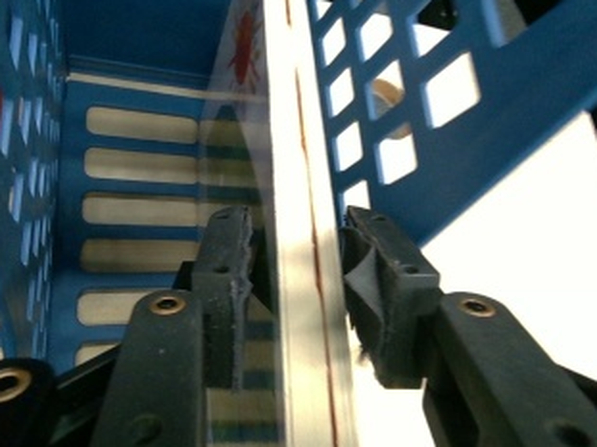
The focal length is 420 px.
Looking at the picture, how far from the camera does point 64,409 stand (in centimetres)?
5.8

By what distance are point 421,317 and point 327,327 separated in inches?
0.75

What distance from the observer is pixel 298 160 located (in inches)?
3.94

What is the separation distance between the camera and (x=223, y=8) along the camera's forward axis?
0.606 feet

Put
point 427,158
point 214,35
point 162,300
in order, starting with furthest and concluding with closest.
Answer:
1. point 214,35
2. point 427,158
3. point 162,300

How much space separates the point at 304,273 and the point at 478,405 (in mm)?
41

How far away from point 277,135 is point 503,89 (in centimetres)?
4.8

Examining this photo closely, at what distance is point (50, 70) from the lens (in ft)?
0.443

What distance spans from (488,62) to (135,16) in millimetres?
164

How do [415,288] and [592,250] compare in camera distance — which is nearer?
[415,288]

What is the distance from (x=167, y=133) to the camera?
22.2 centimetres

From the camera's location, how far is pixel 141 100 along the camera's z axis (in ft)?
0.717

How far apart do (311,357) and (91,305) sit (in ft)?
0.457

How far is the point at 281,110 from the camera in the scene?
0.106 m

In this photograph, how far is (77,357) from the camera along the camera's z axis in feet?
0.573

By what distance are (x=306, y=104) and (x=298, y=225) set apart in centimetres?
3.6

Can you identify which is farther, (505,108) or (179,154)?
(179,154)

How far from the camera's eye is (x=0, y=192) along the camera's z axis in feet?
0.220

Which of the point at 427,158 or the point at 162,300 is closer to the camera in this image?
the point at 162,300

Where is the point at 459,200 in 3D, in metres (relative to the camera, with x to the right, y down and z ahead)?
(0.028, -0.004, 0.076)

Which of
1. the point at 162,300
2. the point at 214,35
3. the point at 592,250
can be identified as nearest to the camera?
the point at 162,300

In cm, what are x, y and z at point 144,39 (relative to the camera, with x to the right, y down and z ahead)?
(-7.6, -9.1, 19.8)

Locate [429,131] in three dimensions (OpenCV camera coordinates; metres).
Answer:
(0.026, -0.018, 0.086)
